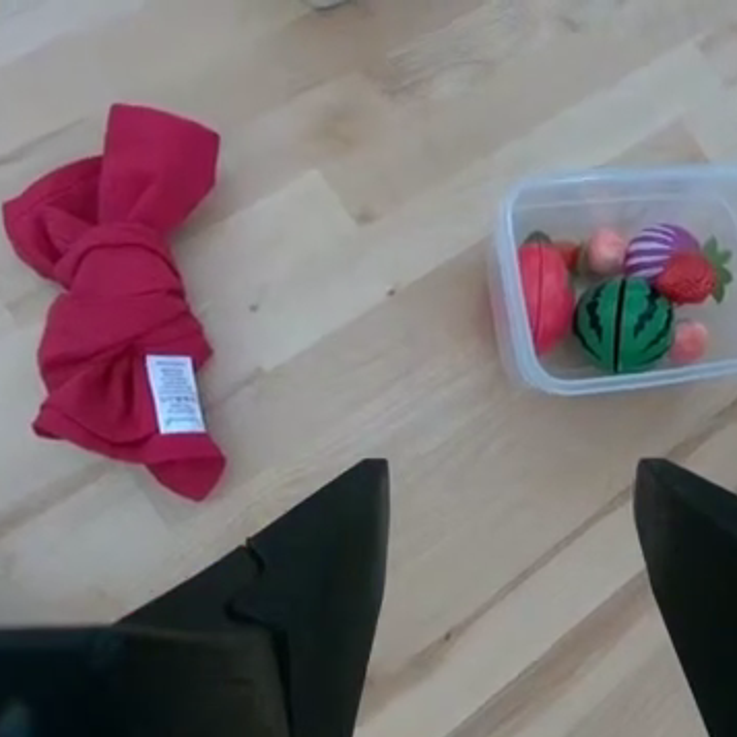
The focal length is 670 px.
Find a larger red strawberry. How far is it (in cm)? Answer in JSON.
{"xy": [688, 279], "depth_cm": 39.7}
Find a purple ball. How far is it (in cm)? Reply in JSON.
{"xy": [661, 240], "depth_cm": 42.5}
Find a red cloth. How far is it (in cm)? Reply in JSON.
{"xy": [91, 219], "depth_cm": 35.9}
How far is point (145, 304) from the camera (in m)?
0.338
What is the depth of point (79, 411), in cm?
31.6
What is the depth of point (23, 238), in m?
0.352
